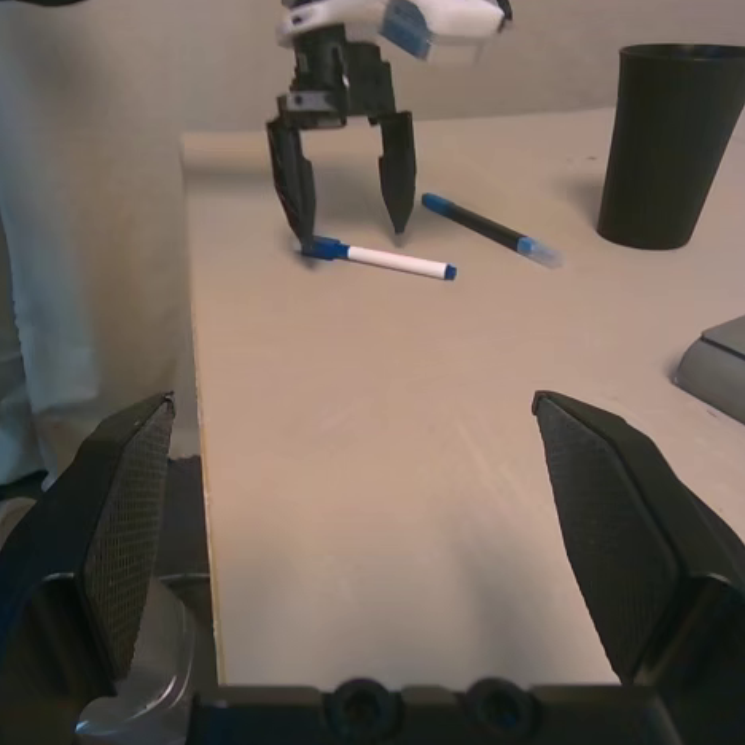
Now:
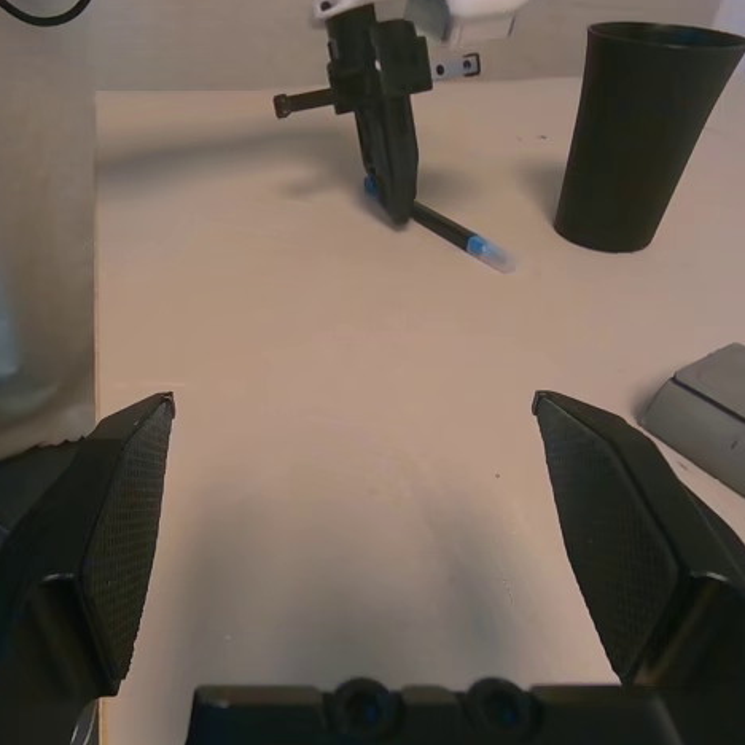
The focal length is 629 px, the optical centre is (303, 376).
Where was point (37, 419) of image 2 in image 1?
hidden
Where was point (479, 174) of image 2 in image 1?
[528, 190]
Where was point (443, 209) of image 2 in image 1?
[495, 216]
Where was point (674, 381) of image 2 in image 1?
[702, 339]
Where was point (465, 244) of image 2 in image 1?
[515, 245]
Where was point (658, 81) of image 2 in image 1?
[685, 92]
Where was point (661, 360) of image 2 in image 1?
[692, 331]
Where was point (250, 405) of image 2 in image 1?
[327, 368]
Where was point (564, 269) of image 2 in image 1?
[607, 264]
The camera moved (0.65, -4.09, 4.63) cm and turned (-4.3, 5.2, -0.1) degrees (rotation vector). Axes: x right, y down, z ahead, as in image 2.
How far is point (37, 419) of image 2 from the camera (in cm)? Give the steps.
Match in image 1: hidden, so can't triangulate
Depth ≈ 110.8 cm
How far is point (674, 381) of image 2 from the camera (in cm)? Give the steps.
Match in image 1: (702, 339)
Lens distortion: small
Corrected for the turn = (702, 339) rotated by (4.3, -5.2, 0.1) degrees = (629, 295)
Shift in y = 295 - 381 = -86 px
Pixels from centre = 295 - 376 = -81 px
Depth = (focal length × move down - pixels from centre × move ahead) / shift = (629 × (-4.09) - (-81) × 4.63) / (-86) = (-2572.61 - (-375.03)) / (-86) = -2197.58 / (-86) = 25.6 cm
